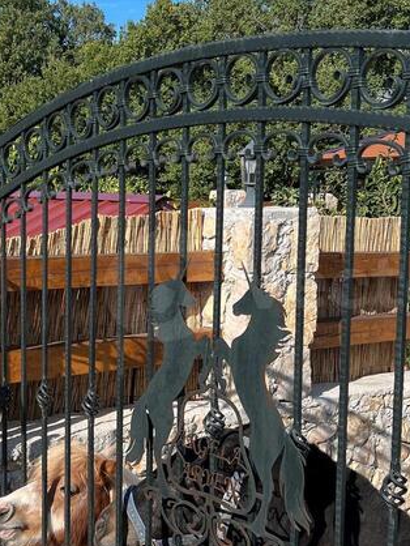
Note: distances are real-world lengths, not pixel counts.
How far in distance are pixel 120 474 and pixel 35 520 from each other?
0.80 metres

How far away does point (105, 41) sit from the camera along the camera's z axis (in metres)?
38.4

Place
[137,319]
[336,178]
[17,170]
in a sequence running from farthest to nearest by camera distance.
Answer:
[336,178] > [137,319] > [17,170]

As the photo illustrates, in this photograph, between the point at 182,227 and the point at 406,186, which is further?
the point at 182,227

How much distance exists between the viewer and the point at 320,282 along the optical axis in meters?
7.87

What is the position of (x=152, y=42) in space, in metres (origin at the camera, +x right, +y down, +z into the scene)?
(-1.61, -6.86, 26.62)

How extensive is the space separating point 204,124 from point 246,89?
0.57 feet

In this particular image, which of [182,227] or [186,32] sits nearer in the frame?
[182,227]

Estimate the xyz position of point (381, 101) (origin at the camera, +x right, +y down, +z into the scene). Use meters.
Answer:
(0.41, -0.41, 2.19)

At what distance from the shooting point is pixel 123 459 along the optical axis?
10.3 feet

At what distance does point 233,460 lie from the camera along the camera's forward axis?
271 cm

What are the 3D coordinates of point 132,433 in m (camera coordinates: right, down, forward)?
(-0.24, 0.53, 2.90)

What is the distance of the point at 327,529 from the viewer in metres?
3.41

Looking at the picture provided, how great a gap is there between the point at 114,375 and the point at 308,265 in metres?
2.07

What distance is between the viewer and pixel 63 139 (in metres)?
3.42

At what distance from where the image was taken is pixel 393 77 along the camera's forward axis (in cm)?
221

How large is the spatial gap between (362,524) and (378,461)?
439 centimetres

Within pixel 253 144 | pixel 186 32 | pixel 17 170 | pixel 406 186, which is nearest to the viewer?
pixel 406 186

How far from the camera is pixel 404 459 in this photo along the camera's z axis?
26.3ft

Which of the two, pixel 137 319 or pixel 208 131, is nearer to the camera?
pixel 208 131

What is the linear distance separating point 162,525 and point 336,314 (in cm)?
537

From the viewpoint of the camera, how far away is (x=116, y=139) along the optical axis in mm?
2955

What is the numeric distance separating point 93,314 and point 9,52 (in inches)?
1365
